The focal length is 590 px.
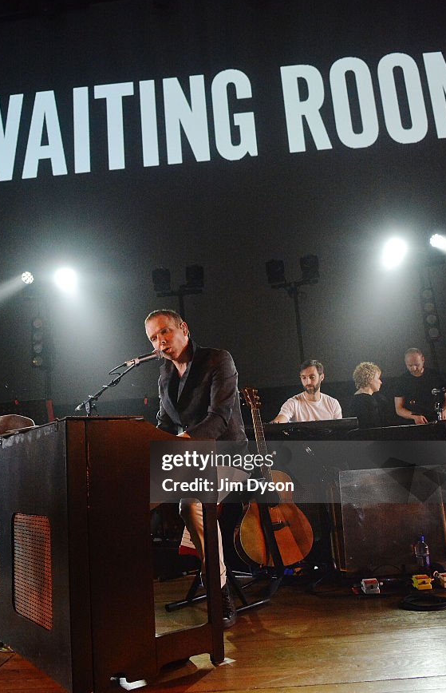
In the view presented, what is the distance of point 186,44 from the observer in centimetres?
693

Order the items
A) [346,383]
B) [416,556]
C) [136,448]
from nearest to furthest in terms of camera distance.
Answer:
[136,448] < [416,556] < [346,383]

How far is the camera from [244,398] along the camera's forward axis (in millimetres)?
3701

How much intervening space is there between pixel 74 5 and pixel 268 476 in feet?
21.1

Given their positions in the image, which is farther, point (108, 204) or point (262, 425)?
point (108, 204)

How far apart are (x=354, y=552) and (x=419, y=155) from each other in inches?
202

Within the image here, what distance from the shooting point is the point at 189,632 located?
6.37 ft

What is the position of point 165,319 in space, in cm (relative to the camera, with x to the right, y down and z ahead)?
(-28, -13, 280)

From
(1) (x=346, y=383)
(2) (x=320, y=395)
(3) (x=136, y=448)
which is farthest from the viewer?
(1) (x=346, y=383)

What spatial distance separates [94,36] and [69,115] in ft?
3.62

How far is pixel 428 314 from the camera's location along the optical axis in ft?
21.9

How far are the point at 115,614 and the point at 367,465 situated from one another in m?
2.47

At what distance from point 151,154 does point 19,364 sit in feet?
9.42

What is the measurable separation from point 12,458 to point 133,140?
5396 millimetres

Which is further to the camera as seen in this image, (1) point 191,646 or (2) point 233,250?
(2) point 233,250

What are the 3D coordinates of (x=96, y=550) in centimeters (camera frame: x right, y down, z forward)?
(-37, 59, 170)

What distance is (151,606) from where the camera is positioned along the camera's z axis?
179 cm

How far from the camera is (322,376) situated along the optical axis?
5347mm

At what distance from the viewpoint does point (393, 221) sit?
687 cm

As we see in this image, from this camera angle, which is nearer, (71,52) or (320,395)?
(320,395)

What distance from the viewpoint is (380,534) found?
3420mm

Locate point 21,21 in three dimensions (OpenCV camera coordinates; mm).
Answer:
(-2467, -3980, 7073)

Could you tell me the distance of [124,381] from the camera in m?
6.80
